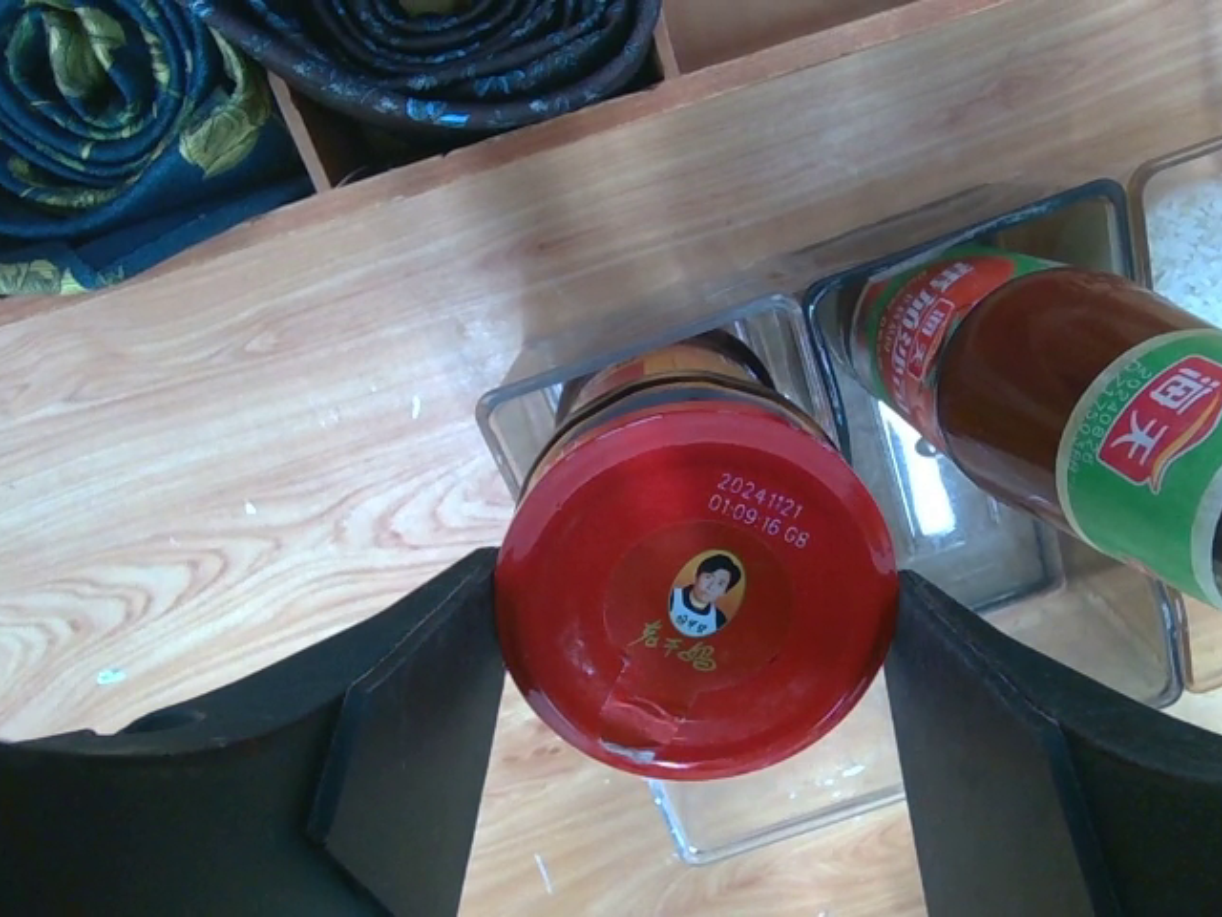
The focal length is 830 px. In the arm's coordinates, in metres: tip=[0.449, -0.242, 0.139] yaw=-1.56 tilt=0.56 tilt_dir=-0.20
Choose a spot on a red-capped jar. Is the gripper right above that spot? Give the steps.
Red-capped jar: at (699, 577)
Where the gripper would land: (695, 569)
Error right in the picture ≈ -0.002 m
Error up in the picture ≈ 0.009 m
Picture right, in the arm's axes = (cos(yaw), sin(yaw)) = (cos(-1.56), sin(-1.56)) = (0.011, -1.000)
Picture up, in the arm's axes = (-sin(yaw), cos(yaw)) = (1.000, 0.011)
Move = error right × picture right + error up × picture up = -0.002 × (0.011, -1.000) + 0.009 × (1.000, 0.011) = (0.009, 0.002) m
New position = tip + move = (0.449, -0.242) + (0.009, 0.002) = (0.458, -0.240) m
Distance to move = √(0.009² + 0.002²) = 0.009 m
Lined up (within 0.02 m)? 0.009 < 0.02, so yes
